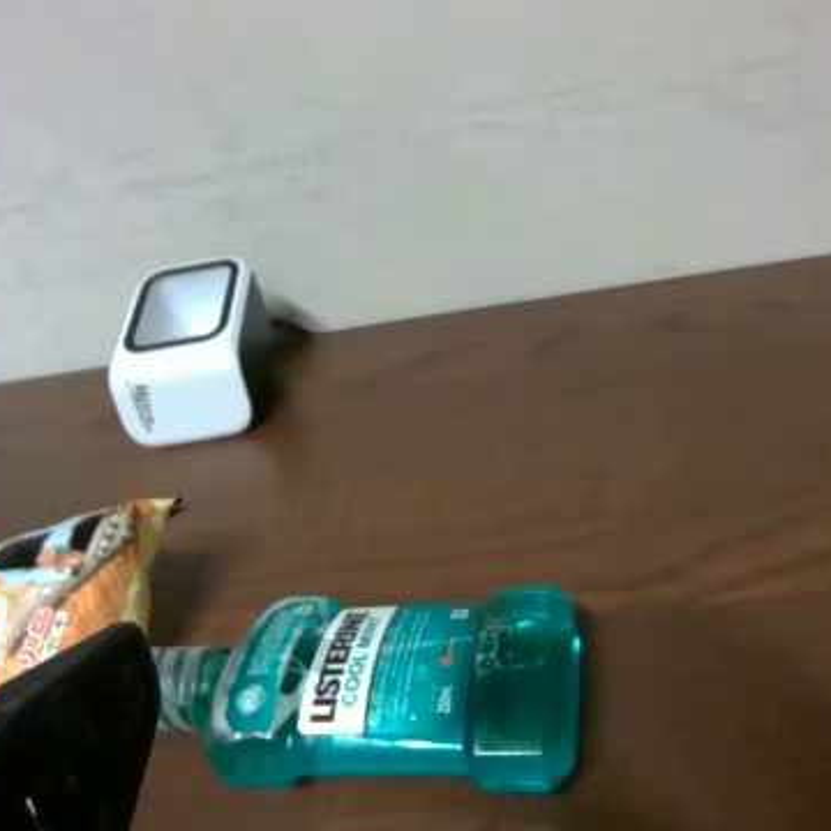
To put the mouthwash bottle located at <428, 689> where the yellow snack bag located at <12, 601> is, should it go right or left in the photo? left
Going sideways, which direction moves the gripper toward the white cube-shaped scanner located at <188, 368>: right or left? left
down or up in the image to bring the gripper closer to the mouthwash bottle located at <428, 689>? down
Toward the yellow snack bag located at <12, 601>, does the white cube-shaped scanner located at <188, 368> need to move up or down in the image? down
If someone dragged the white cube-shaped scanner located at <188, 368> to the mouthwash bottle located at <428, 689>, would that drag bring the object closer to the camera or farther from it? closer
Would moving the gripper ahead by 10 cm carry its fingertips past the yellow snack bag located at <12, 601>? nope
